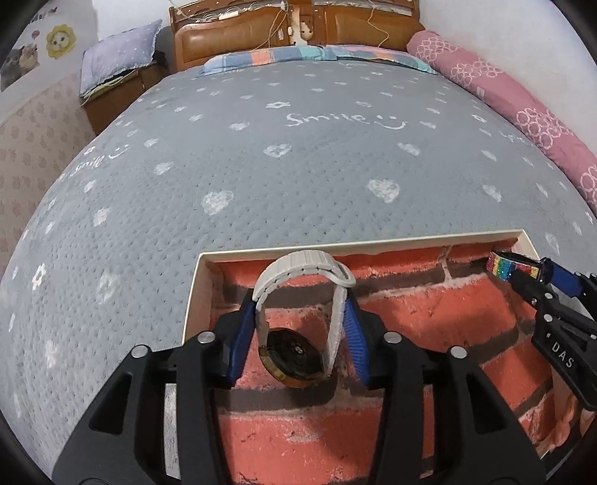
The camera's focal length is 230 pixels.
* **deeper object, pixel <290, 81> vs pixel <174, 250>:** pixel <290, 81>
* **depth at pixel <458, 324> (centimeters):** 15
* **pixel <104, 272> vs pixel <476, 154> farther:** pixel <476, 154>
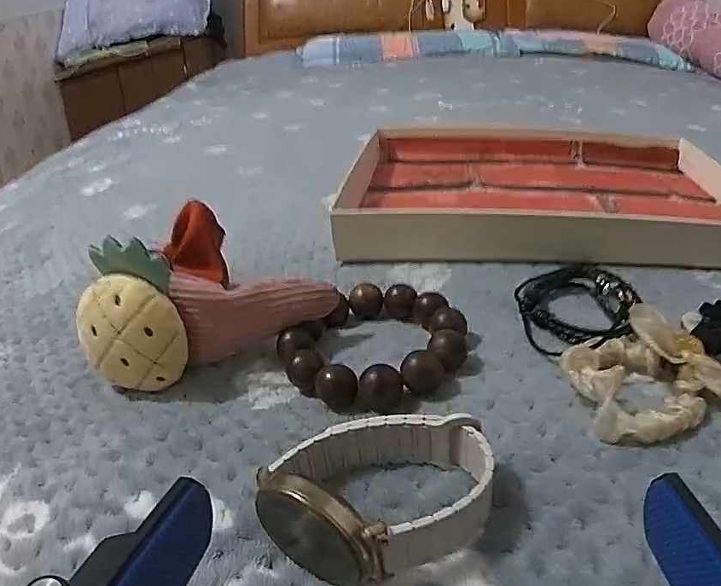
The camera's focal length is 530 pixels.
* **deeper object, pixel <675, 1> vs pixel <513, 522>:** pixel <675, 1>
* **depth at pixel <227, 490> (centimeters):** 19
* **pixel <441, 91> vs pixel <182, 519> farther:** pixel <441, 91>
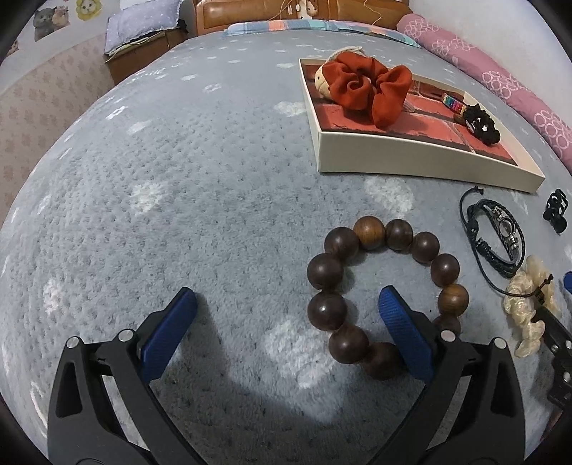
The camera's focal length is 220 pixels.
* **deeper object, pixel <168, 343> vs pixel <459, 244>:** pixel <459, 244>
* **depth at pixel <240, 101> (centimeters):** 24
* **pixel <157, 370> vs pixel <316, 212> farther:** pixel <316, 212>
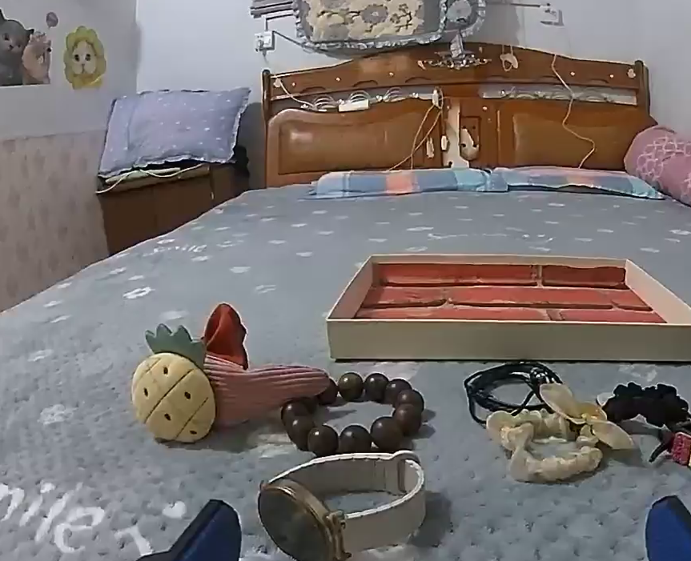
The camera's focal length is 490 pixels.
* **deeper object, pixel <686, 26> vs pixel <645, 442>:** pixel <686, 26>
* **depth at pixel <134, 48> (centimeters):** 227
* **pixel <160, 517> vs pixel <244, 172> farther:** pixel <244, 172>
